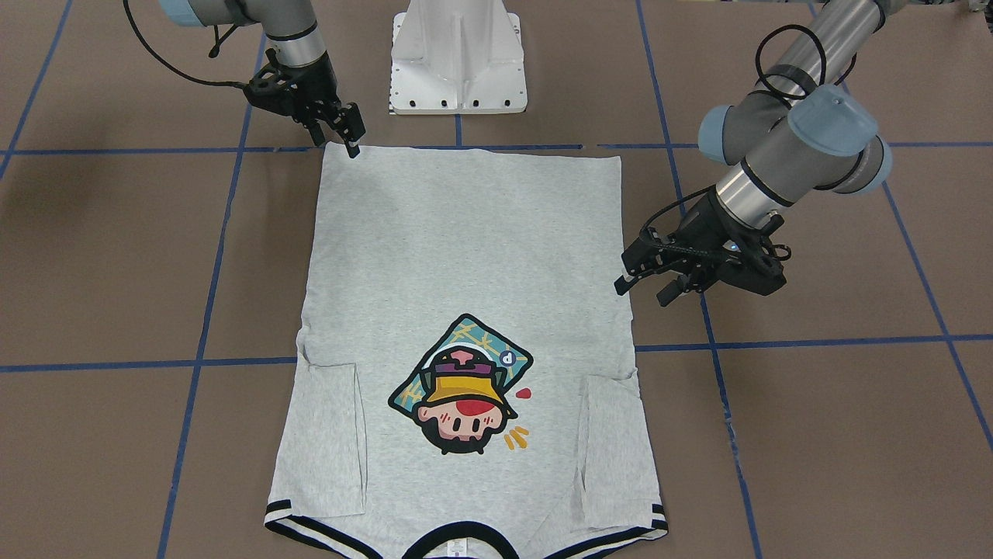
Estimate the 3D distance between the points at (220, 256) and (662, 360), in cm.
73.7
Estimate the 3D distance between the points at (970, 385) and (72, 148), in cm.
157.2
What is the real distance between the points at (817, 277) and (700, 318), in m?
0.232
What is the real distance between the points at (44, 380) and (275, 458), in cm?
37.0
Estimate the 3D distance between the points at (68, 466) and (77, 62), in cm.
77.7
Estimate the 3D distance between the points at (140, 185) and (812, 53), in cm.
106.9
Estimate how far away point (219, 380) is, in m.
0.802
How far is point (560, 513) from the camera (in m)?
0.742
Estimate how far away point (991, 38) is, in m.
1.189
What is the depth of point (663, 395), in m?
0.818
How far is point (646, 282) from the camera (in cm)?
89.6
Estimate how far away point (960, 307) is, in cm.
91.4
